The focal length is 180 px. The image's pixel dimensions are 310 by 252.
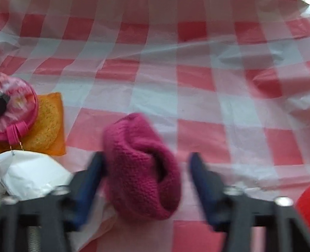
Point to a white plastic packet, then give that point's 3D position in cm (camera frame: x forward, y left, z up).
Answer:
(31,173), at (9.8, 8.1, -3.4)

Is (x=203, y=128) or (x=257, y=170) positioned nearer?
(x=257, y=170)

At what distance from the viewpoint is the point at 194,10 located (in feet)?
0.891

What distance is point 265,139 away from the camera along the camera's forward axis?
0.185 meters

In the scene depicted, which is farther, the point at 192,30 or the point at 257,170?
the point at 192,30

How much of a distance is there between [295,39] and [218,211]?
31.8cm

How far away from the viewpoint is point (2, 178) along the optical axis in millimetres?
90

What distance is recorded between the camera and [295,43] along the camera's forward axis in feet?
0.719

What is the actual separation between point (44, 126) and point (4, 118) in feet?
0.136

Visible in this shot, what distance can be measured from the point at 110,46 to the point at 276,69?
27.6cm

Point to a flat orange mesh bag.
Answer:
(51, 126)

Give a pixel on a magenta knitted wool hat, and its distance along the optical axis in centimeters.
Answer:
(143, 167), 8.6 centimeters

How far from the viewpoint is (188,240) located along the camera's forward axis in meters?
0.120

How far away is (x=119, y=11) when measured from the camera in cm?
28.9

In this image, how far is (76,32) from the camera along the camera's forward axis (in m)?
0.291

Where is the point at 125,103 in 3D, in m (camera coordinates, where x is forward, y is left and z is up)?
(0.205, 0.033, 0.025)

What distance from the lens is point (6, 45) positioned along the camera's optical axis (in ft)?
0.829

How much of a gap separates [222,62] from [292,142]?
0.162 m

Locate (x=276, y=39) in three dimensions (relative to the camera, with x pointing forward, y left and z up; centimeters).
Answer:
(24.1, -21.4, 14.3)

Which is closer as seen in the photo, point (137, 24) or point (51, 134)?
point (51, 134)
